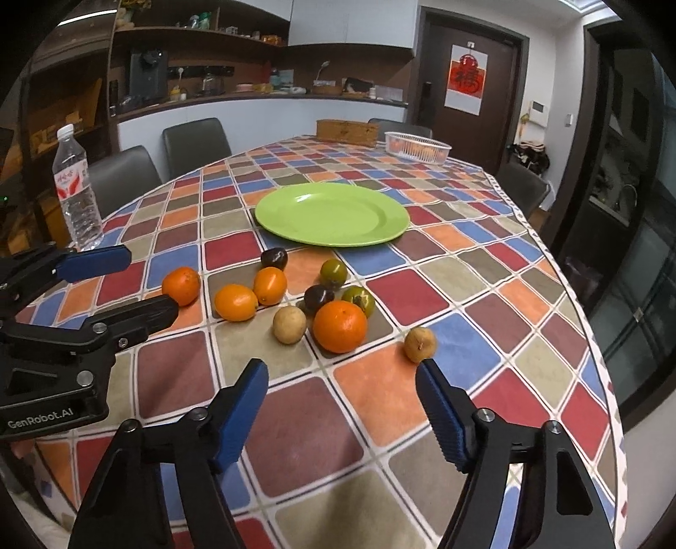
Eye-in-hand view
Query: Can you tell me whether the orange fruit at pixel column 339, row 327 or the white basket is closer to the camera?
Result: orange fruit
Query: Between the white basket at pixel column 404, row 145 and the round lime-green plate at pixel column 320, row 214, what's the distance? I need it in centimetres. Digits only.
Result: 66.0
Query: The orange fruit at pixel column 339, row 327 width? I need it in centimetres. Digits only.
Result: 3.9
